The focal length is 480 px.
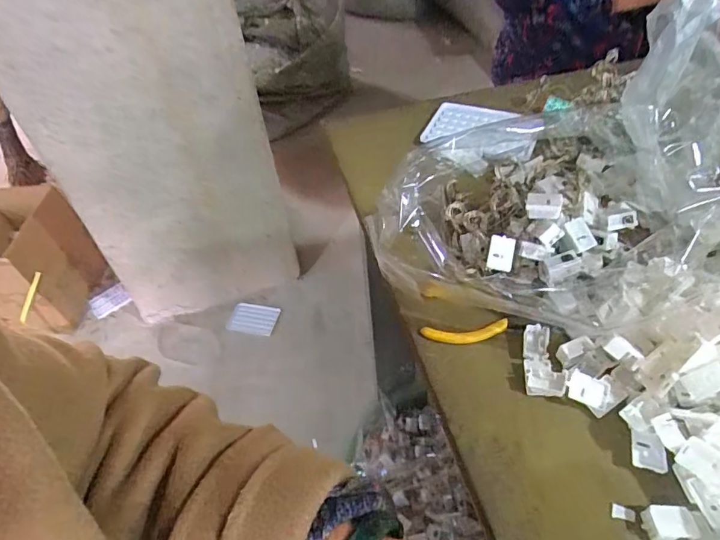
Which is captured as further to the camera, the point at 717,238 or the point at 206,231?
the point at 206,231

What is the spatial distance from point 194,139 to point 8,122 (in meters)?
0.654

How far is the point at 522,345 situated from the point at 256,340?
38.65 inches

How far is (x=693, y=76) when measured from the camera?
400mm

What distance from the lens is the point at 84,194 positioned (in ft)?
3.150

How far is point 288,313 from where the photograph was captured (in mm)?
1312

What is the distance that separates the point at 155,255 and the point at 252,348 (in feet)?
1.091

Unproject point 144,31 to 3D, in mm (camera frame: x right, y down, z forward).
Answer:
(-335, -370, 747)

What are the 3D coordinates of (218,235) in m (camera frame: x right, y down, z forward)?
(-0.327, -0.080, 1.113)

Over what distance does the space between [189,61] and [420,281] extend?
650mm

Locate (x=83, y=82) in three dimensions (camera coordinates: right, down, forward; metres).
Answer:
(-0.463, -0.314, 0.806)

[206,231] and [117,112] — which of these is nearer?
[117,112]

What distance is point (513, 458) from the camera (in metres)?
0.324

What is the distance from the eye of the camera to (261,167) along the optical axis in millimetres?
1057

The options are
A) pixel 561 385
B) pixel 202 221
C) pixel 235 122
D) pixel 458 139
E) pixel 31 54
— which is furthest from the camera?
pixel 202 221

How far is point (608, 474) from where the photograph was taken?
0.313 meters

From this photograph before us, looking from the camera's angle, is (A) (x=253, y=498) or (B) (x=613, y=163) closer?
(A) (x=253, y=498)

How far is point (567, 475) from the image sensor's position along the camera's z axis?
12.35 inches

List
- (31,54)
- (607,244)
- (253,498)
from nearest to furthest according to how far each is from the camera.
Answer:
(253,498), (607,244), (31,54)

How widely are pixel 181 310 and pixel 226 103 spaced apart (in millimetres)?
592

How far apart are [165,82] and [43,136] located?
0.765 feet

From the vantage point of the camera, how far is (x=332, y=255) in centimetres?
146.2

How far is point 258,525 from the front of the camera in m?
0.215
